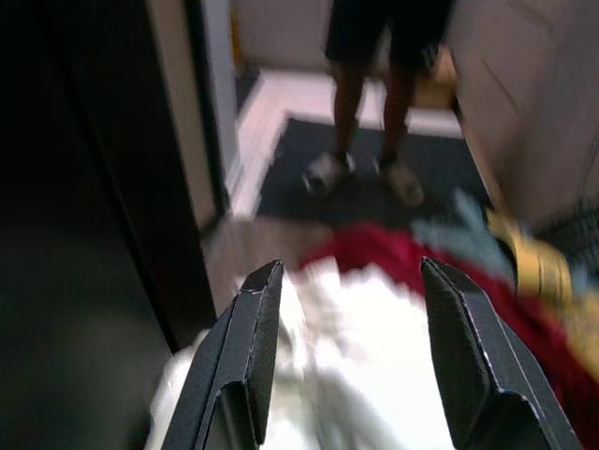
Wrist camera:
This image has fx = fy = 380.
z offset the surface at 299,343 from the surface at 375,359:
3.6 centimeters
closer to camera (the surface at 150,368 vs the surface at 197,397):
the surface at 197,397
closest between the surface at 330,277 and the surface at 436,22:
the surface at 330,277
